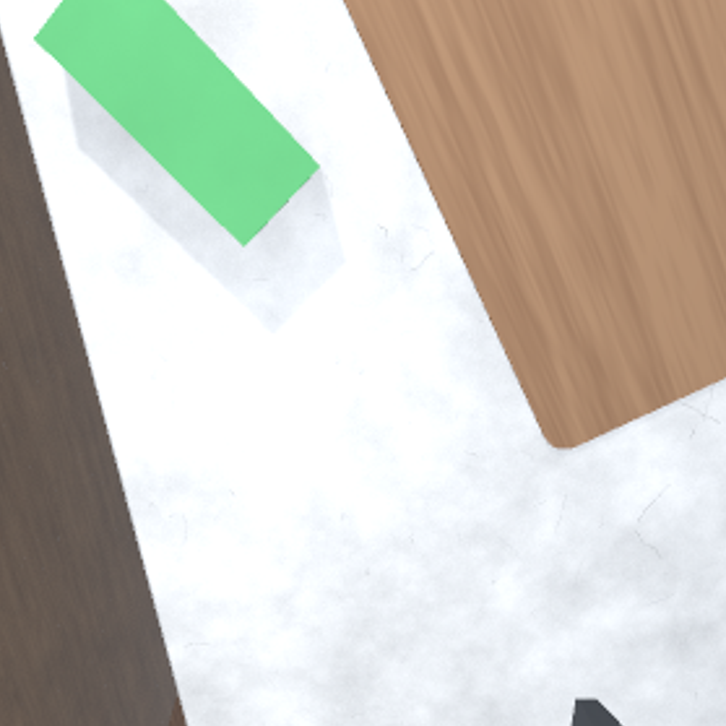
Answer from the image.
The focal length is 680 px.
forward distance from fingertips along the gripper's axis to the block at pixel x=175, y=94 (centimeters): 25.7
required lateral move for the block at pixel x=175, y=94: left
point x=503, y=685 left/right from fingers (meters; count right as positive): 0.137
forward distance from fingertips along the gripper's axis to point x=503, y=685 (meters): 0.275
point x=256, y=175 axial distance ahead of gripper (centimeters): 25.6
